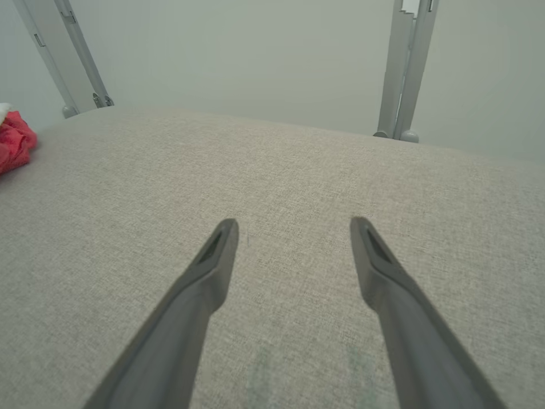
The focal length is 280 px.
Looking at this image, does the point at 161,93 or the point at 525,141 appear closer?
the point at 525,141

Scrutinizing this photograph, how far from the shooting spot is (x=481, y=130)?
1.714ft

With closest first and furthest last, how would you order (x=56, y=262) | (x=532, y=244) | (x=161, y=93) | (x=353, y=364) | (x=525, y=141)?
(x=353, y=364) → (x=532, y=244) → (x=56, y=262) → (x=525, y=141) → (x=161, y=93)

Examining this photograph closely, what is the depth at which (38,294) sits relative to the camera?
20.5 centimetres

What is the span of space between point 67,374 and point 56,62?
108.5 centimetres

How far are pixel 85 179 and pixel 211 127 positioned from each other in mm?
169

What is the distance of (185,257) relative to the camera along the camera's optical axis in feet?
0.71

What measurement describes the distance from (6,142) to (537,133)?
2.738 feet

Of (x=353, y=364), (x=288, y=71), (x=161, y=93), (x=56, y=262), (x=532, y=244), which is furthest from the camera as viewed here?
(x=161, y=93)

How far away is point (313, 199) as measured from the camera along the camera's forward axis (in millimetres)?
252

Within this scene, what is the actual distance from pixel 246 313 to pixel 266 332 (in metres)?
0.02

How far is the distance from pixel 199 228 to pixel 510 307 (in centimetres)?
21.6

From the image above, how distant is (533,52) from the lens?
16.43 inches

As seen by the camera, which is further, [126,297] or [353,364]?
[126,297]

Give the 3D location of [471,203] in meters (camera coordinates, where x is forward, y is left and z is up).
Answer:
(0.214, -0.157, 0.000)

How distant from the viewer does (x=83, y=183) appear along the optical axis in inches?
12.57

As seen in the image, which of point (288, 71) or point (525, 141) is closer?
point (525, 141)

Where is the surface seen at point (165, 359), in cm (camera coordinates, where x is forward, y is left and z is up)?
(6.1, 2.3, -3.3)

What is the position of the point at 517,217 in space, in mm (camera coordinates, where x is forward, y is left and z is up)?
(198, -182, -9)

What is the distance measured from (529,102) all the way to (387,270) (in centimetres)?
59.4

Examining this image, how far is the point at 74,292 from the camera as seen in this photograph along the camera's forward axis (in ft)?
0.66

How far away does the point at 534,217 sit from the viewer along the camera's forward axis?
0.20 metres

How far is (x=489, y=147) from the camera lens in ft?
1.74
